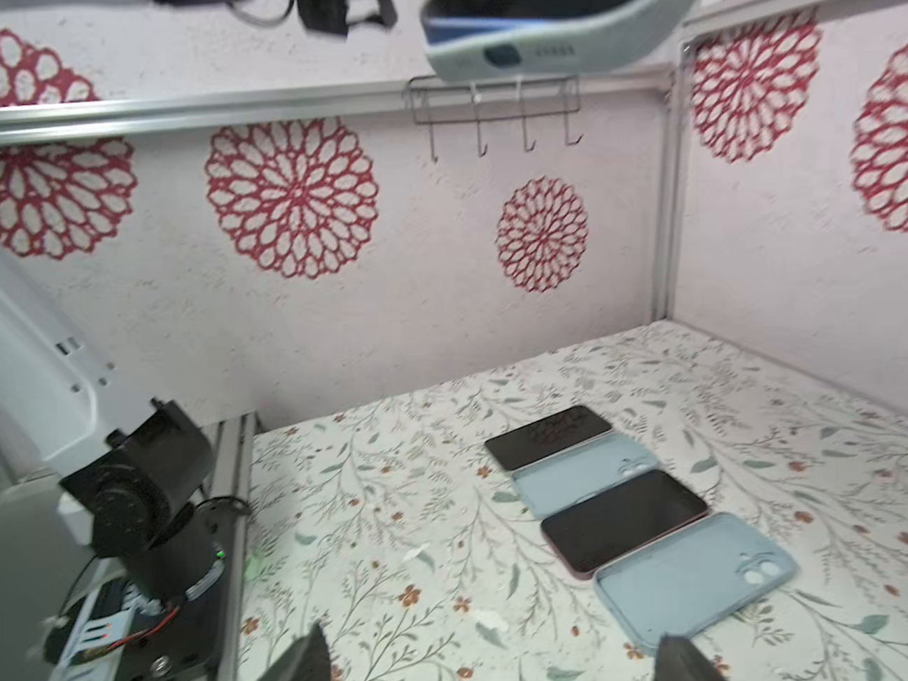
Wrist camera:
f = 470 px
Tell me whether the jaws would still fall short of the phone case seen at (668, 589) once pushed 120 millimeters along their axis. Return a boolean.
True
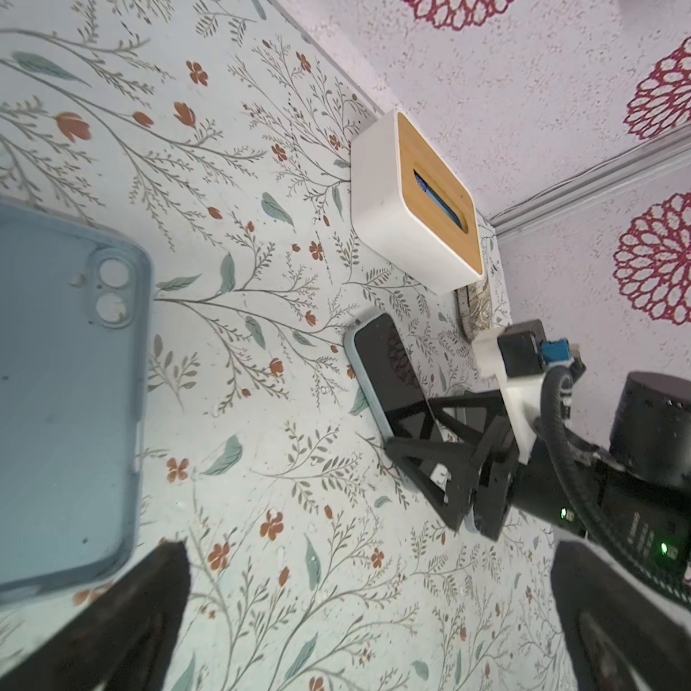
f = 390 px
Tell me whether the jaws would still fall short of the pale blue-grey phone case seen at (14, 507) once pushed 100 millimeters along their axis. Return a boolean.
False
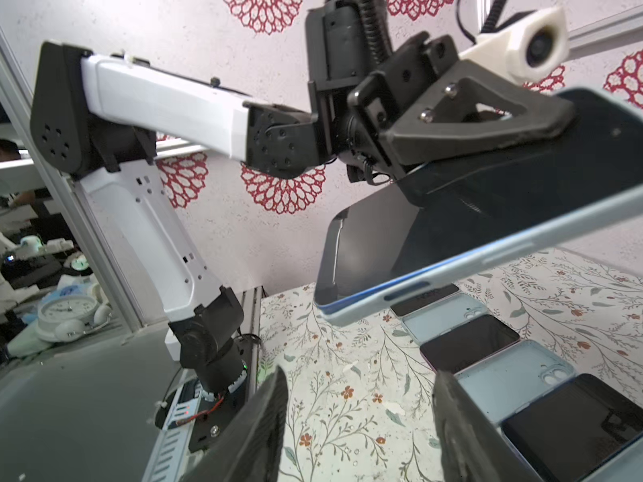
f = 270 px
Tell me whether the jaws would still fall short of the light blue phone case seen at (443, 315) once pushed 200 millimeters along their axis. Return a boolean.
True
